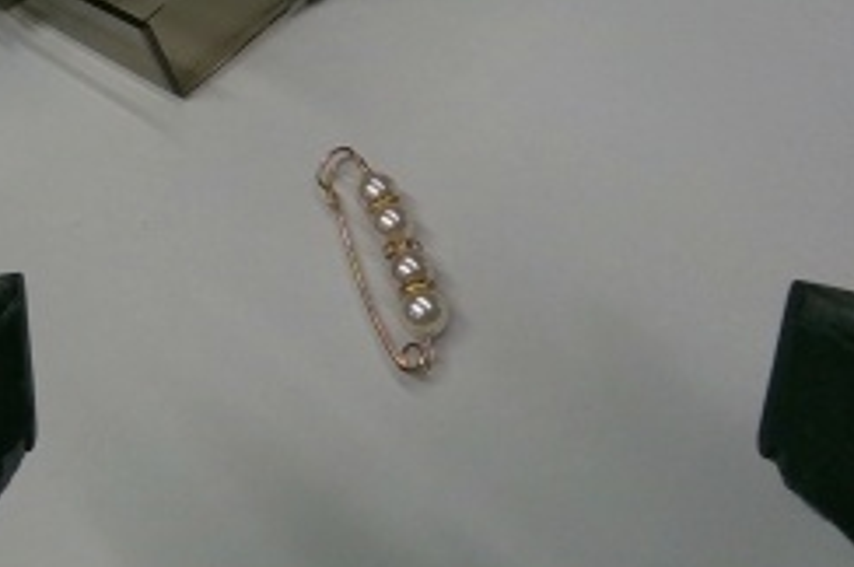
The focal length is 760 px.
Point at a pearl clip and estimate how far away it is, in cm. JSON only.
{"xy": [425, 302], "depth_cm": 17.8}
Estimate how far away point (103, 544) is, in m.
0.164
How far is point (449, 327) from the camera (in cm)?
18.0
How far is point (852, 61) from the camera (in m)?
0.206
